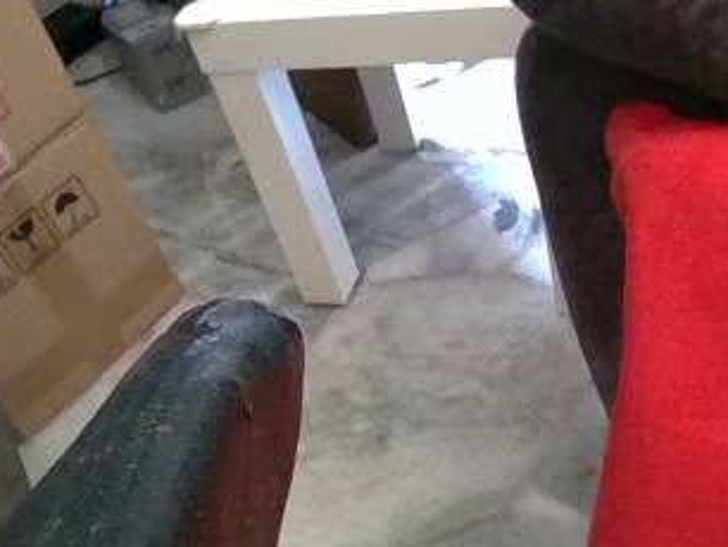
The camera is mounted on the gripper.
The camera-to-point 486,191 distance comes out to 1.111m.
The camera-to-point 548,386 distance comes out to 0.879m.
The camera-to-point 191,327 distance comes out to 0.094m.
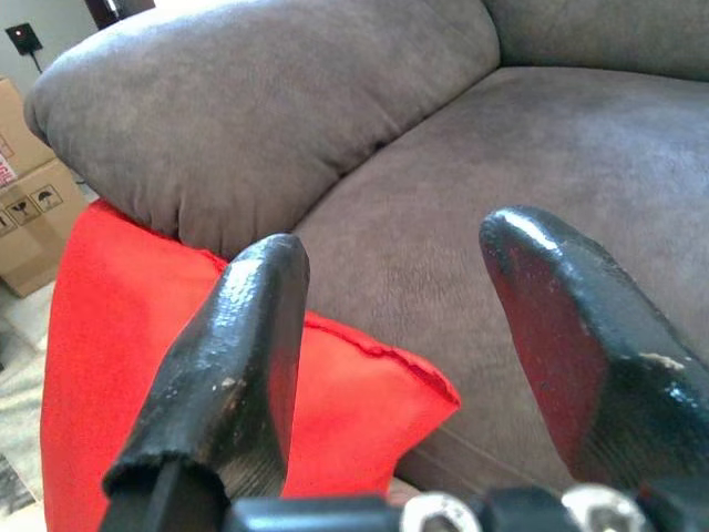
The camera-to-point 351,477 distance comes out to 0.224m.
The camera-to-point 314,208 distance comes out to 0.411m.
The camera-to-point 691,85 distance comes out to 0.482m.
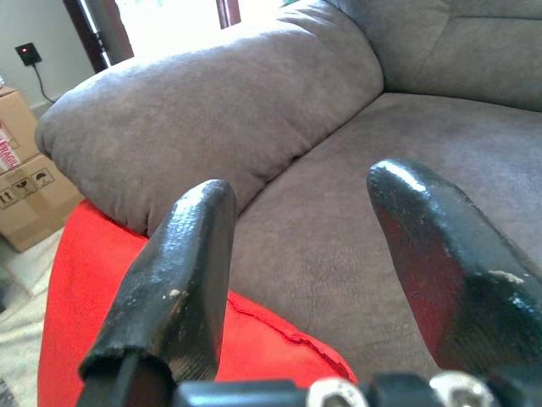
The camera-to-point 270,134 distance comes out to 0.445m.
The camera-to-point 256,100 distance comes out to 0.447m.
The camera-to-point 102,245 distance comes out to 0.364m.
